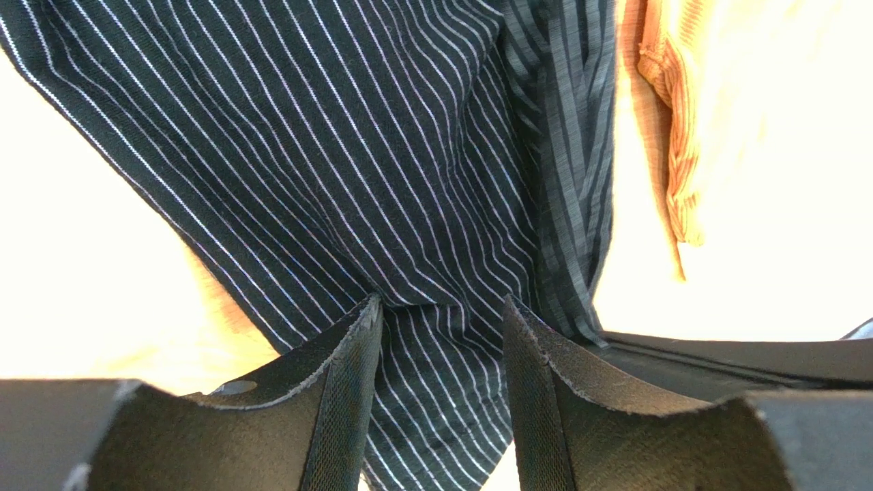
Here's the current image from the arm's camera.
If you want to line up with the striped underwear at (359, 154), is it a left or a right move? Left.
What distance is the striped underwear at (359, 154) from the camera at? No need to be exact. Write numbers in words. Thirteen centimetres.
